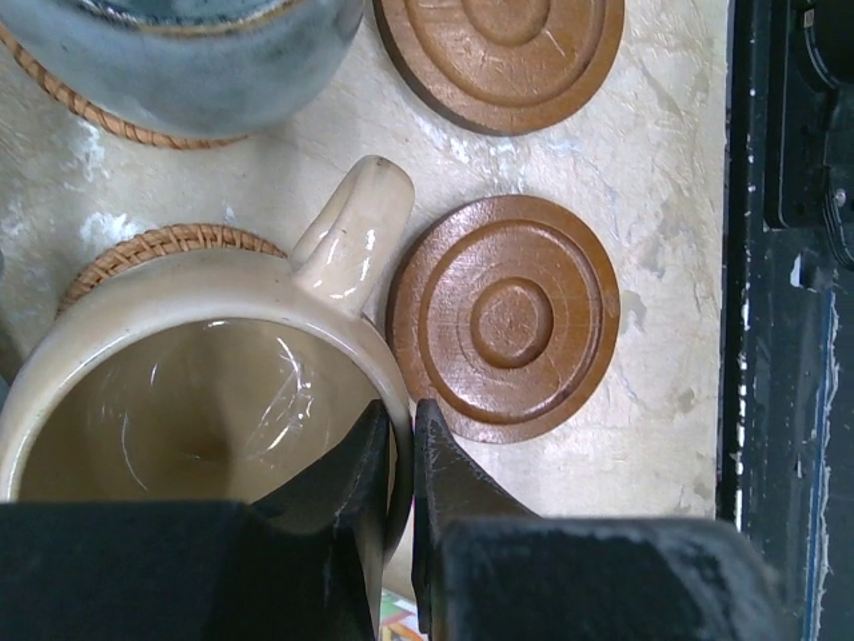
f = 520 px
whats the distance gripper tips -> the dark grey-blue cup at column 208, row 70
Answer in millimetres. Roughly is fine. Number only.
97

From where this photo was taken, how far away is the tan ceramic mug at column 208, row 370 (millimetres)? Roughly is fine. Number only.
188

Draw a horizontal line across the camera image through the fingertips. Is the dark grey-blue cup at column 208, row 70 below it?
no

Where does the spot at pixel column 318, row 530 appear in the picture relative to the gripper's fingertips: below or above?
below

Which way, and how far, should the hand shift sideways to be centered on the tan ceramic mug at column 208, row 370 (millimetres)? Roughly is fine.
left: 73

